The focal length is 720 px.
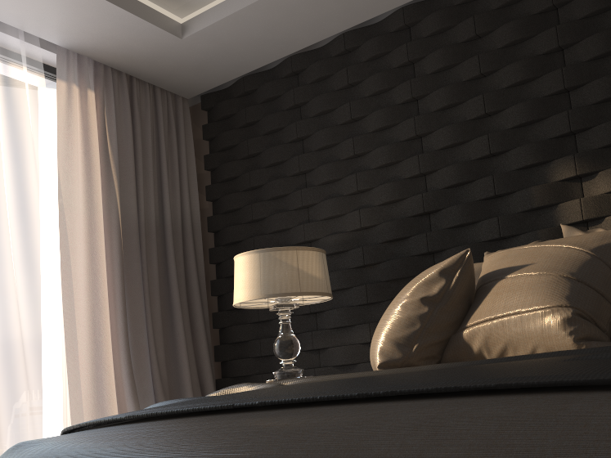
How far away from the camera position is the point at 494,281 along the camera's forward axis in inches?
84.6

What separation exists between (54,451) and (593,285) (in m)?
1.43

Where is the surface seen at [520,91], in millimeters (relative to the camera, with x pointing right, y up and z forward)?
(993, 641, 3249)

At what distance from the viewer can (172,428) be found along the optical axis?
1.46 meters

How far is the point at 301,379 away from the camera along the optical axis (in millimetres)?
2145

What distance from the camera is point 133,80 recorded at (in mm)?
4487

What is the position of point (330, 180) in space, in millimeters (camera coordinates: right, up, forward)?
(141, 265, 3954)

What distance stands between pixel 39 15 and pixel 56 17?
75mm

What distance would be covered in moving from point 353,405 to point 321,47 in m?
3.18

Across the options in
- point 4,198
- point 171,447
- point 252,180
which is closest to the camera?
point 171,447

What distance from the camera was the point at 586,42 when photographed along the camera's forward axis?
3.02 m

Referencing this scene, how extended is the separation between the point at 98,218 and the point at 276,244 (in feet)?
3.11

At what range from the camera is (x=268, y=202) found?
429 cm

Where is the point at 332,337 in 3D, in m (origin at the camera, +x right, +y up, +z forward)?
(0.14, -0.58, 3.86)

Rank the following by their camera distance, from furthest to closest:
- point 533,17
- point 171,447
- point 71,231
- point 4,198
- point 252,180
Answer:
point 252,180
point 71,231
point 4,198
point 533,17
point 171,447

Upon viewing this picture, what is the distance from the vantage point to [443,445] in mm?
951

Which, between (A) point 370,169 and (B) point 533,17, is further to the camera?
(A) point 370,169

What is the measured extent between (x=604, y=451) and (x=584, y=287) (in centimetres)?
123

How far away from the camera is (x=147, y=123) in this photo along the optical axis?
4511 mm

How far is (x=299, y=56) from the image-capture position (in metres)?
4.22

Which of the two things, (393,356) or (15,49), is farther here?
(15,49)

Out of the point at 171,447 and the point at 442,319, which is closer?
the point at 171,447

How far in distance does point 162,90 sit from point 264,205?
41.6 inches
